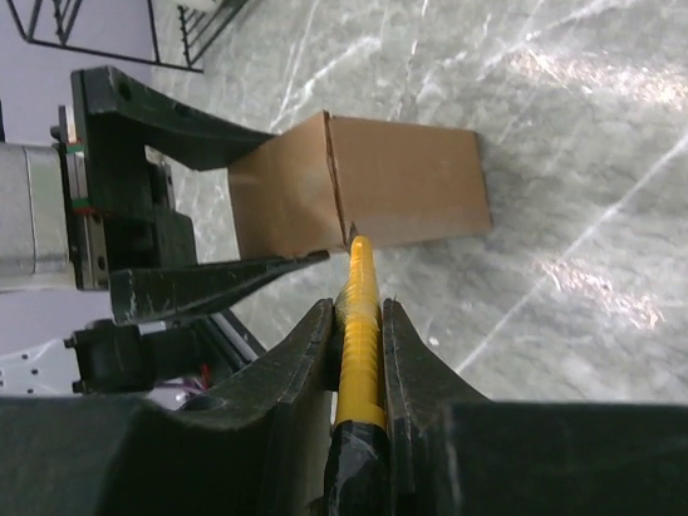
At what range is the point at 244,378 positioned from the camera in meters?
0.089

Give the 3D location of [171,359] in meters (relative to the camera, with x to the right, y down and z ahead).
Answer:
(-0.201, 0.119, 0.592)

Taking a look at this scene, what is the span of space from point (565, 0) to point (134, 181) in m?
0.231

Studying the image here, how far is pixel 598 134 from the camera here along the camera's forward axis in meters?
0.233

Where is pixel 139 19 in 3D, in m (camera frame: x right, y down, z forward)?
(-0.281, -0.330, 0.691)

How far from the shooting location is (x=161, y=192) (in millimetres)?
284

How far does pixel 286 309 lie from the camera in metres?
0.475

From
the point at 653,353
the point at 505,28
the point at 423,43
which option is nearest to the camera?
the point at 653,353

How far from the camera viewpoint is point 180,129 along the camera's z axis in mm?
240

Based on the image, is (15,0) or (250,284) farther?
(15,0)

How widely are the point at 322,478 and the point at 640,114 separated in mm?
215

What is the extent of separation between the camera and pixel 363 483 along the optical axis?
0.082 meters

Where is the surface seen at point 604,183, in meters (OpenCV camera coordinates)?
(0.128, -0.036, 0.233)

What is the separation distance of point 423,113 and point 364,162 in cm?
11.2

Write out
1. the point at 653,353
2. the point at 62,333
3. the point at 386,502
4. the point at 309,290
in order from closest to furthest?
the point at 386,502 < the point at 653,353 < the point at 309,290 < the point at 62,333

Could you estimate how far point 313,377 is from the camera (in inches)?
3.57

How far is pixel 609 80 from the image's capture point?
0.744 feet

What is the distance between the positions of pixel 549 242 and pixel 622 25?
0.361 feet

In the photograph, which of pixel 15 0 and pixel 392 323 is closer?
pixel 392 323

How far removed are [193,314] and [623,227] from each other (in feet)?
0.706

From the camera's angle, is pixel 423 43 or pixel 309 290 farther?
pixel 309 290

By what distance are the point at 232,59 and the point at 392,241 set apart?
0.366m

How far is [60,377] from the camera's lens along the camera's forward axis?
0.507 meters
